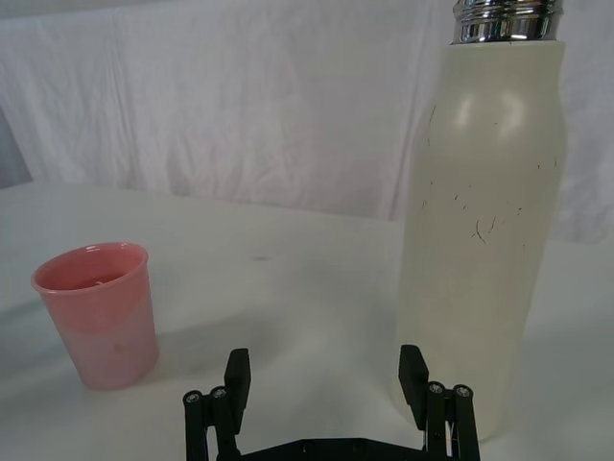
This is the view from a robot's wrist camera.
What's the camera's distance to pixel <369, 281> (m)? 0.378 m
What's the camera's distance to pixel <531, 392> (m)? 0.245 m
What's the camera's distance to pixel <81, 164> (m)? 0.812 m
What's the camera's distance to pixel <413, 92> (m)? 0.512 m
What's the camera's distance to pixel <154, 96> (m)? 0.678 m
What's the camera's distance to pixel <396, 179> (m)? 0.567 m
